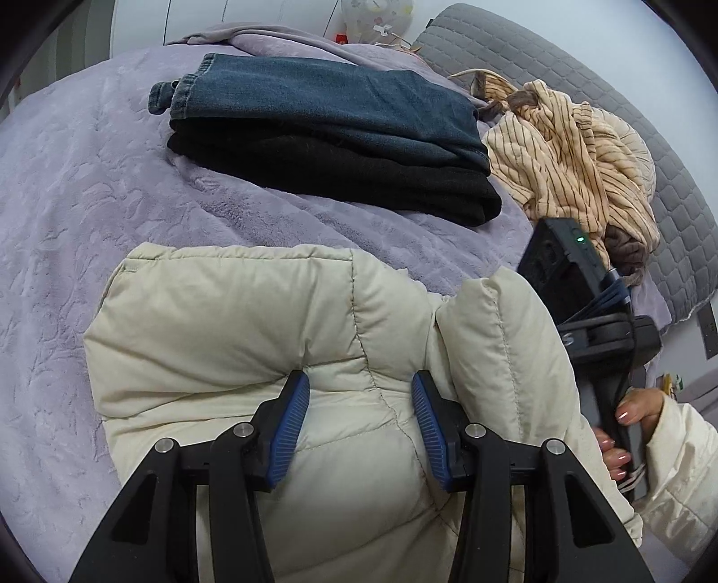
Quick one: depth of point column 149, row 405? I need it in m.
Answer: 0.093
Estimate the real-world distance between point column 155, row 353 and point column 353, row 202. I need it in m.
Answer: 0.259
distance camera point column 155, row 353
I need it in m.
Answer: 0.092
